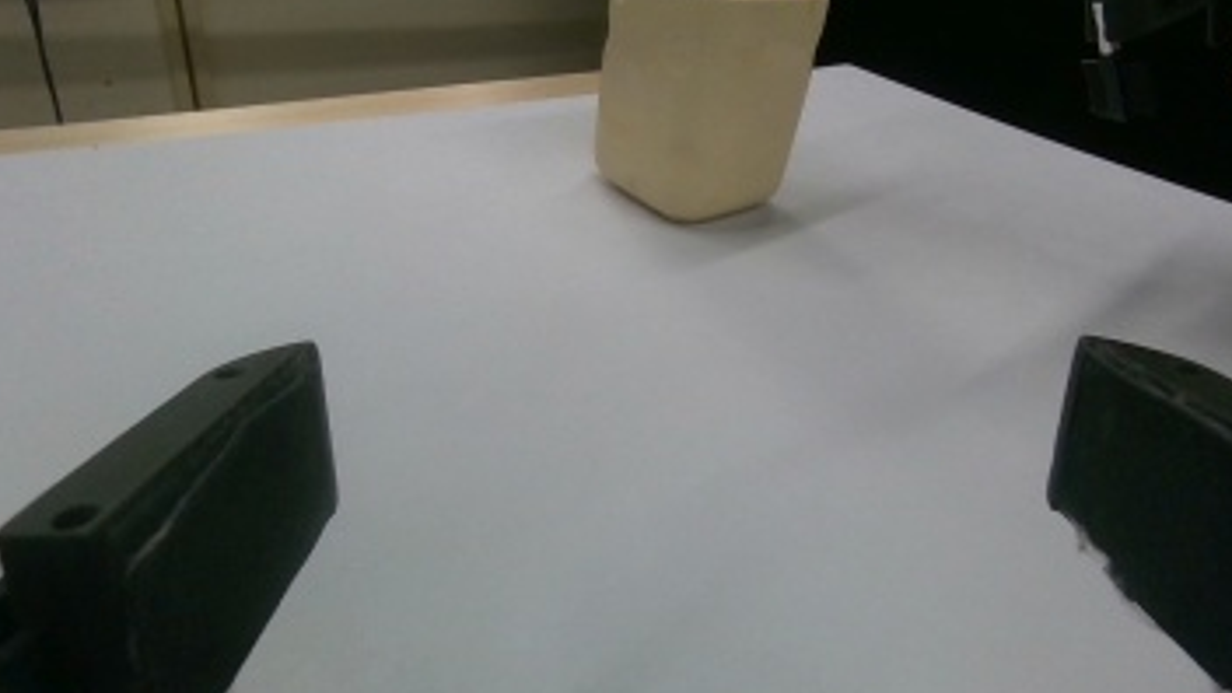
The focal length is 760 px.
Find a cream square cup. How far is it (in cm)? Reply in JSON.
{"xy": [715, 29], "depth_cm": 32.3}
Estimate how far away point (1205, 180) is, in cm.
79.0
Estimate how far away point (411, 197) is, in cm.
36.8
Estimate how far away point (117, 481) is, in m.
0.062
